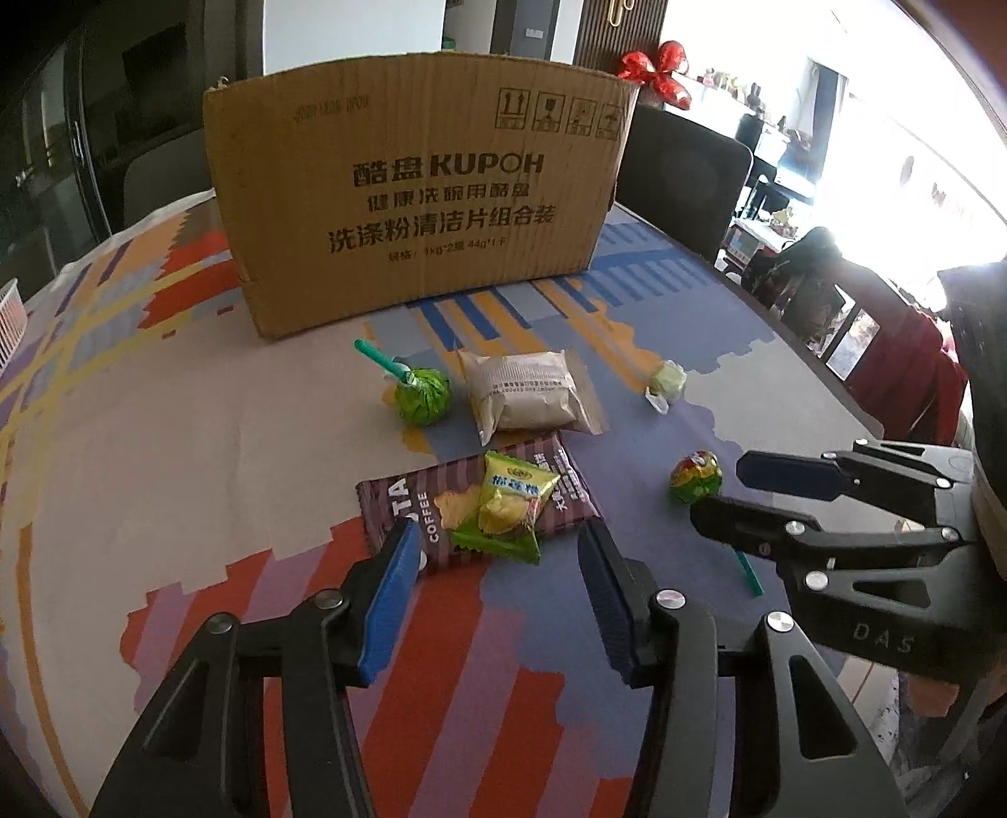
Question: so where's the green candy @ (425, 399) relative to the camera? x, y, z please, in centimetres, axes x right, y down, z forward.
Answer: (-3.2, -1.2, 16.4)

